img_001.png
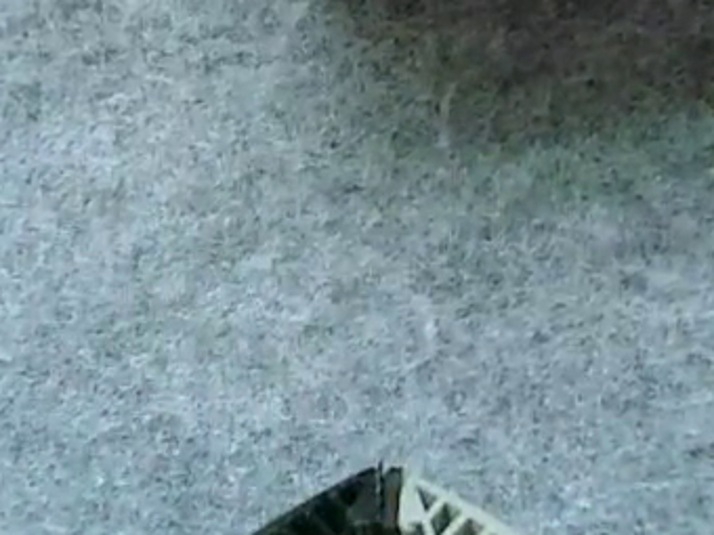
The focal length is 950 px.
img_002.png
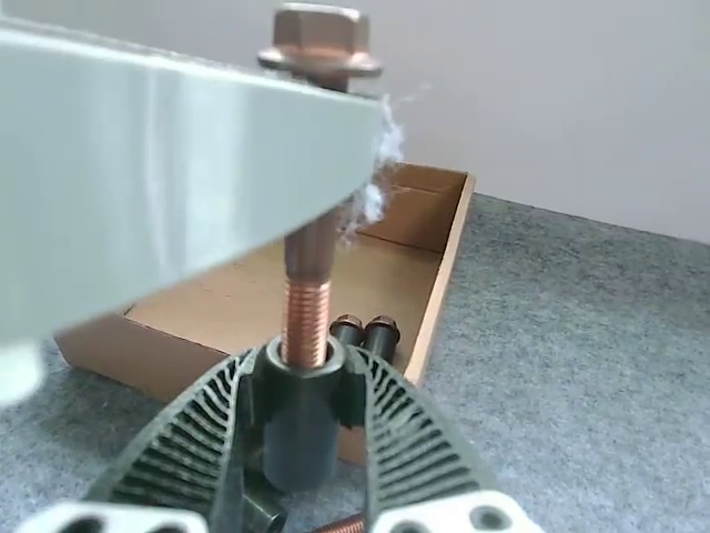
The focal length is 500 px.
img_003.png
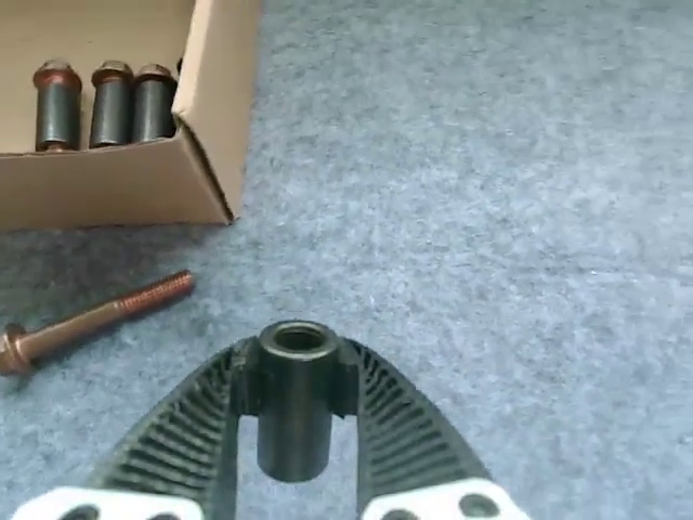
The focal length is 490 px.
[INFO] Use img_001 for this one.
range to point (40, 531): 143 mm
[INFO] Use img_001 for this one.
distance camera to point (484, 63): 148 mm
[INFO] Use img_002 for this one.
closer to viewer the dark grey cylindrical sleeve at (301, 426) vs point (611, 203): the dark grey cylindrical sleeve at (301, 426)
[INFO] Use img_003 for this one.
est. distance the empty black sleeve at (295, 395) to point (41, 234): 162 mm
